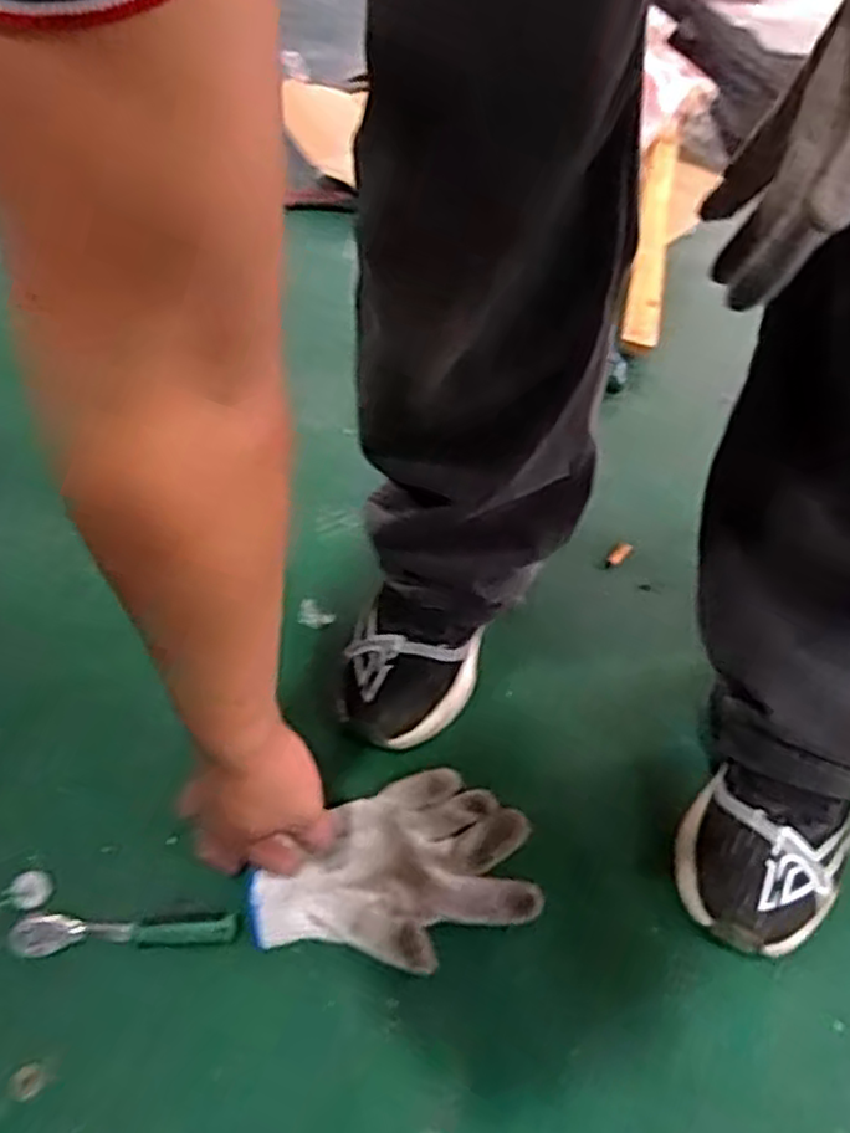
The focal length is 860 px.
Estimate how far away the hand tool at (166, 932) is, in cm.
58.3
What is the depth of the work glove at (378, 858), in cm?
61.1
